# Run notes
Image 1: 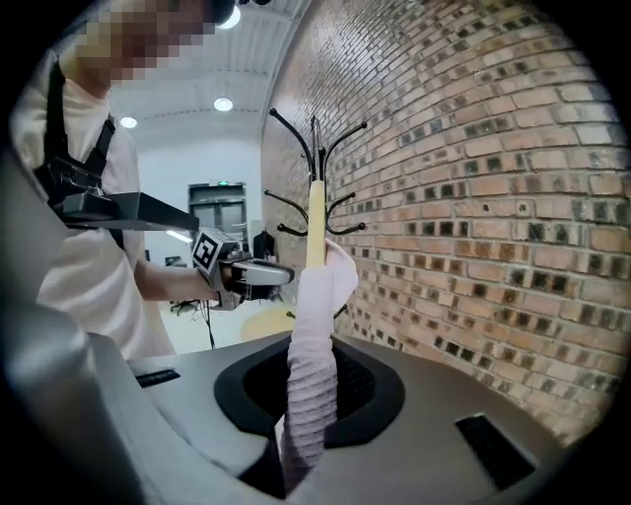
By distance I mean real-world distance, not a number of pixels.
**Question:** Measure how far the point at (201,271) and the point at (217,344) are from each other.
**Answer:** 217.5 cm

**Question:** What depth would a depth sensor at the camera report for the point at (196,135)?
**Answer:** 287.1 cm

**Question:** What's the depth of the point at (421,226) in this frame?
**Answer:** 50.0 cm

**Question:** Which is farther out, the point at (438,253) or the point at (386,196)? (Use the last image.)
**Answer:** The point at (386,196)

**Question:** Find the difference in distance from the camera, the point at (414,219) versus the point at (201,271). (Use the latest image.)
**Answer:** 27.0 cm

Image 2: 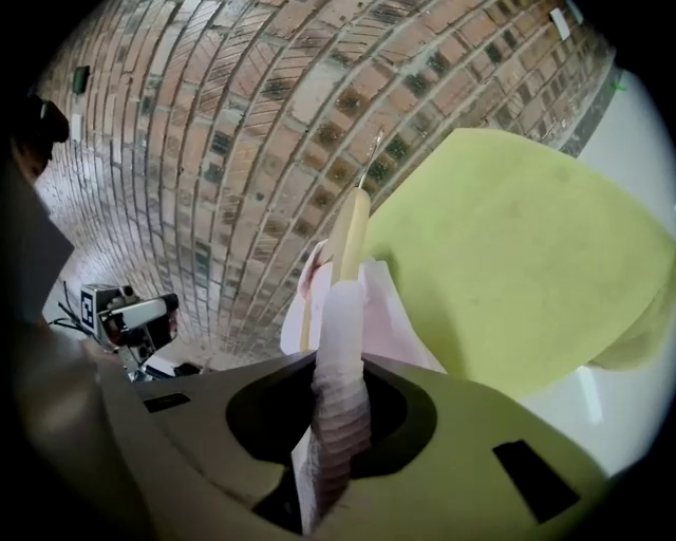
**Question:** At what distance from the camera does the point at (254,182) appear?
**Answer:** 28.9 cm

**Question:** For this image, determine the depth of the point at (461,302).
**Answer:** 14.8 cm

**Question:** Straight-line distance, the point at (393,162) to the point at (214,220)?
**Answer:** 44.2 cm

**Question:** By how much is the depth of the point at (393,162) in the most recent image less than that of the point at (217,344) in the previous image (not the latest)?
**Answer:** 135.5 cm

